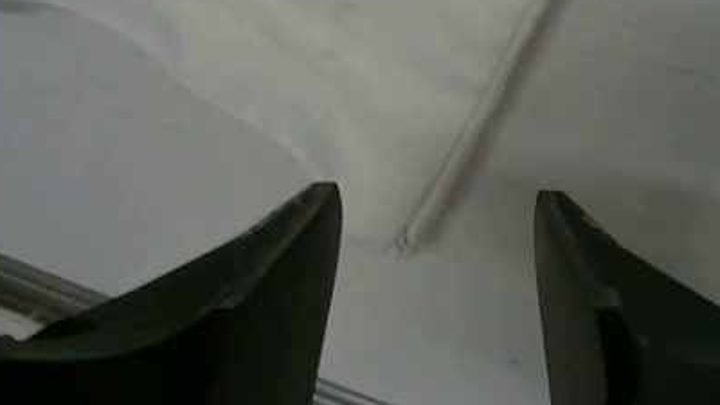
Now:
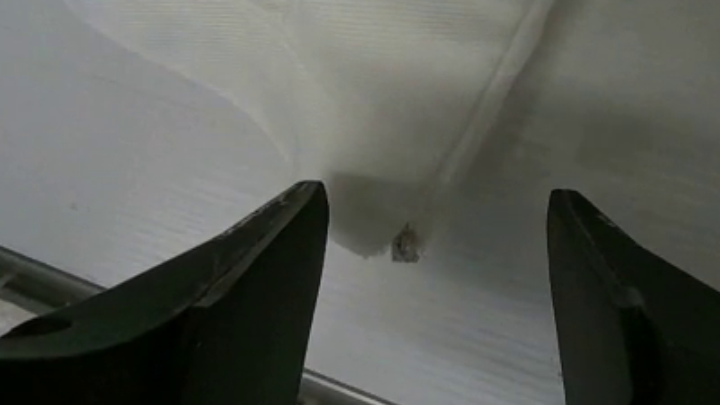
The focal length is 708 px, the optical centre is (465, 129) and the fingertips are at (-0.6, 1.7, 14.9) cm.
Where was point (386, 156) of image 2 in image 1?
[392, 179]
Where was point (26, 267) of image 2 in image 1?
[64, 298]
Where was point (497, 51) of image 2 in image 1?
[474, 103]
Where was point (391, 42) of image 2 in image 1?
[402, 96]
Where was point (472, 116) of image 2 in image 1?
[455, 147]
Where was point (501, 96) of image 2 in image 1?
[475, 135]
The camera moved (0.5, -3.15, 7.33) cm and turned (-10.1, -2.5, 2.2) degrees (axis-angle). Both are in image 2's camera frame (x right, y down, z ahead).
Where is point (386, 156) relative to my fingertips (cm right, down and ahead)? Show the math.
Match in image 1: (392, 179)
Lens distortion: small
Without the rotation = (392, 179) rotated by (10.1, 2.5, -2.2) degrees = (423, 56)
Disparity in y = 56 - 156 = -100 px
Pixels from centre = 56 - 129 = -73 px
Depth = (focal length * move down - pixels from centre * move ahead) / disparity = (708 * (-3.15) - (-73) * 7.33) / (-100) = (-2230.2 - (-535.09)) / (-100) = -1695.11 / (-100) = 17.0 cm
Right of the camera = (x - centre x) * depth / focal length = (386 - 465) * 17.0 / 708 = -1.9 cm
Down from the camera = (y - centre y) * depth / focal length = (156 - 129) * 17.0 / 708 = 0.6 cm
Offset = (right, down, depth) - fingertips = (-1.9, 0.6, 17.0) - (-0.6, 1.7, 14.9) = (-1.3, -1.1, 2.1) cm
Between the fingers? no
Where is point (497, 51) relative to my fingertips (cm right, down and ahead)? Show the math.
Match in image 1: (474, 103)
Lens distortion: small
Without the rotation = (474, 103) rotated by (10.1, 2.5, -2.2) degrees = (502, -25)
Disparity in y = -25 - 51 = -76 px
Pixels from centre = -25 - 129 = -154 px
Depth = (focal length * move down - pixels from centre * move ahead) / disparity = (708 * (-3.15) - (-154) * 7.33) / (-76) = (-2230.2 - (-1128.82)) / (-76) = -1101.38 / (-76) = 14.5 cm
Right of the camera = (x - centre x) * depth / focal length = (497 - 465) * 14.5 / 708 = 0.7 cm
Down from the camera = (y - centre y) * depth / focal length = (51 - 129) * 14.5 / 708 = -1.6 cm
Offset = (right, down, depth) - fingertips = (0.7, -1.6, 14.5) - (-0.6, 1.7, 14.9) = (1.3, -3.3, -0.4) cm
Between the fingers? no
